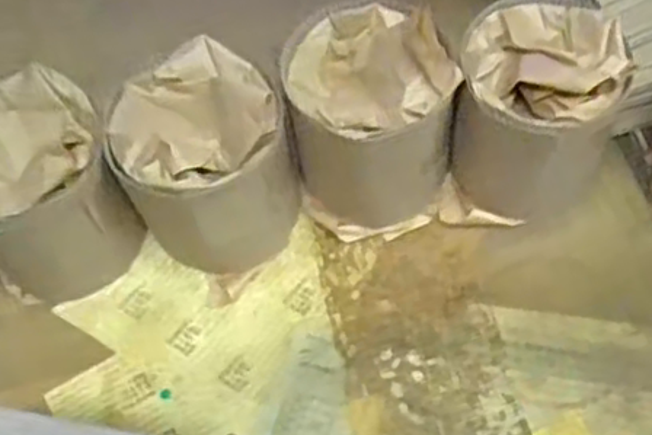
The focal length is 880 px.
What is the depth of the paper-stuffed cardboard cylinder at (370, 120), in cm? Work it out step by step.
Endpoints: (370, 0), (370, 236)
True size ≈ 14.3 cm
Size in the image = 236 - 0 = 236 px
Distance from the camera = focal length × true size / size in the image = 880 × 14.3 / 236 = 53.3 cm
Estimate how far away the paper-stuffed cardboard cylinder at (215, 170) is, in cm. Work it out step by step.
Endpoints: (153, 65), (275, 257)
True size ≈ 13.1 cm
Size in the image = √((275 - 153)² + (257 - 65)²) = 227 px
Distance from the camera = focal length × true size / size in the image = 880 × 13.1 / 227 = 50.8 cm
